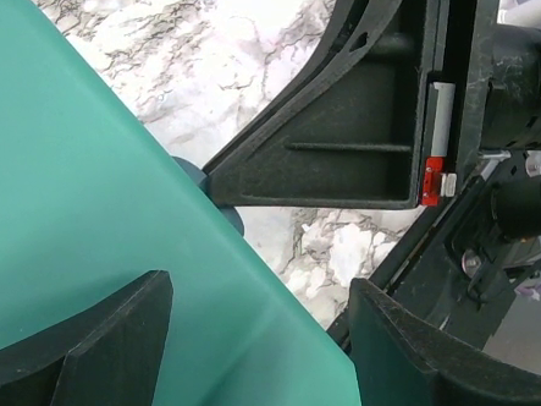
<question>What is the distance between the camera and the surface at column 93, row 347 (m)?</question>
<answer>The camera is 0.087 m from the surface at column 93, row 347.</answer>
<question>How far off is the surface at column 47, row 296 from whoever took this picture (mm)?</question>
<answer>It's about 133 mm away.</answer>
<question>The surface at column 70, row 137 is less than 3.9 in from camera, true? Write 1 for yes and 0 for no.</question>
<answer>0</answer>
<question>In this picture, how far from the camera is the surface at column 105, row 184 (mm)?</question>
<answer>Around 148 mm.</answer>
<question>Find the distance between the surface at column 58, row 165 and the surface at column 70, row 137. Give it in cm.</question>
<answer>Best guess: 1.0 cm.</answer>
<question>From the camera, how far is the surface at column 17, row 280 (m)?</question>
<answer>0.130 m.</answer>
